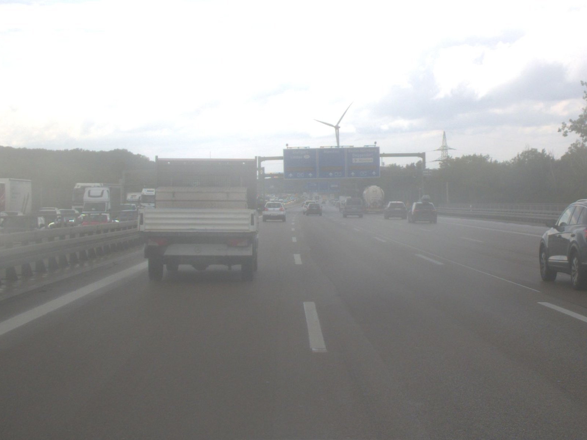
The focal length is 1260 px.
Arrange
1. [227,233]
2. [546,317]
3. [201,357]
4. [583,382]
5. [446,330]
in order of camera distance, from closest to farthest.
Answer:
[583,382] → [201,357] → [446,330] → [546,317] → [227,233]

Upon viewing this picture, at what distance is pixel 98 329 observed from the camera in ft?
47.1

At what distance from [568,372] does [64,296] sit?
994 centimetres

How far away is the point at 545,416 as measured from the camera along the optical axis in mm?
8787

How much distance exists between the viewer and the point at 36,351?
1245cm

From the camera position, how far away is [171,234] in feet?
69.0

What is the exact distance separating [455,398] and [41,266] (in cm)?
1539

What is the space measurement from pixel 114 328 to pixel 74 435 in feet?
21.5

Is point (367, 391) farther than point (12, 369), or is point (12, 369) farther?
point (12, 369)

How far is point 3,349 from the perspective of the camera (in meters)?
12.4

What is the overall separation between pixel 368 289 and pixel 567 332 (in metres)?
6.32

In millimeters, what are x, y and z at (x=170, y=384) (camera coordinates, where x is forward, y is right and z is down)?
(10096, -985, 1309)

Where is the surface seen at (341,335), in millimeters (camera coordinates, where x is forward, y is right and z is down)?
(13819, 522, 1264)

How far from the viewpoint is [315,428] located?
8302 millimetres

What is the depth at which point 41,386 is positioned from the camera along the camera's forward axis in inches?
401

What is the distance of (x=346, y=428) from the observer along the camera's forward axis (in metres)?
8.22

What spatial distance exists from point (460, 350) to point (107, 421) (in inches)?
187

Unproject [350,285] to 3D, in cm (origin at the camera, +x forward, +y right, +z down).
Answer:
(2177, 98, 113)

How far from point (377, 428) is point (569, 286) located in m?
14.2

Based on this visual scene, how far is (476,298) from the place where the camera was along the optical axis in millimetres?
18975

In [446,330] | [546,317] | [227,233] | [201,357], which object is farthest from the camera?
[227,233]

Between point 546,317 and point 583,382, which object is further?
point 546,317

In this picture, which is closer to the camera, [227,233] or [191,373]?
[191,373]
